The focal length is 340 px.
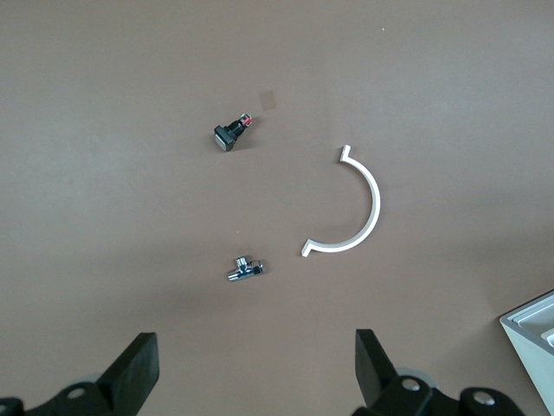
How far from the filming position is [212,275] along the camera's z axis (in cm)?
56.9

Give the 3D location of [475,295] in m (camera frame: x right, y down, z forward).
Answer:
(0.334, 0.142, 0.568)

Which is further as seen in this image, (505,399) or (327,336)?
(327,336)

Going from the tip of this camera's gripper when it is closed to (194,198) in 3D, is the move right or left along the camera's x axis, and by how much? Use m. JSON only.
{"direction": "left", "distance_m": 0.131}

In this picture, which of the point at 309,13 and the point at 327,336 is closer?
the point at 309,13

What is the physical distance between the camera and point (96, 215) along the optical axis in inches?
22.09

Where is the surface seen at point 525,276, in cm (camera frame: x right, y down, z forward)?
(41.7, 10.9, 56.3)

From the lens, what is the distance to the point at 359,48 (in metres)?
0.53

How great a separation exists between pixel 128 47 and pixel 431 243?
0.59m

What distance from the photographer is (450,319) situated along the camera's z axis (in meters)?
0.57

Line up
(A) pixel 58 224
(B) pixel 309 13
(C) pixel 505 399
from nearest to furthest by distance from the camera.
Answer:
1. (C) pixel 505 399
2. (B) pixel 309 13
3. (A) pixel 58 224

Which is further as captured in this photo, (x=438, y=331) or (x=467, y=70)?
(x=438, y=331)

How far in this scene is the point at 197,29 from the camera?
20.72 inches

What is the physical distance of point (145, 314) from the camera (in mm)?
577

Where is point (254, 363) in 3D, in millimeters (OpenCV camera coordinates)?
(-43, 265, 585)

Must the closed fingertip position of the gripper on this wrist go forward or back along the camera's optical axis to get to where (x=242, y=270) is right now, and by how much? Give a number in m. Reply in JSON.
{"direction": "forward", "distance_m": 0.390}

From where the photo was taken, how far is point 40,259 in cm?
57.0

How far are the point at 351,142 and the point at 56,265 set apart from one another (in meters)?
0.54

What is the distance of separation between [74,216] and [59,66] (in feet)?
0.80

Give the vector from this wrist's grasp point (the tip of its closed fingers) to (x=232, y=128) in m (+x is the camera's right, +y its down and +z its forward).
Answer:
(-0.063, -0.191, 0.356)

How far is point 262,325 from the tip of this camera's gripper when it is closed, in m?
0.43

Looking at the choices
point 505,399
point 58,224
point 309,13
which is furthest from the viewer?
point 58,224

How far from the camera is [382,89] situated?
0.53m

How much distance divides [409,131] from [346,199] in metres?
0.15

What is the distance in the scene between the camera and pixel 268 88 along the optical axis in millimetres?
535

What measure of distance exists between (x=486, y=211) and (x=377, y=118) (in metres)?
0.24

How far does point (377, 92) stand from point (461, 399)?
510mm
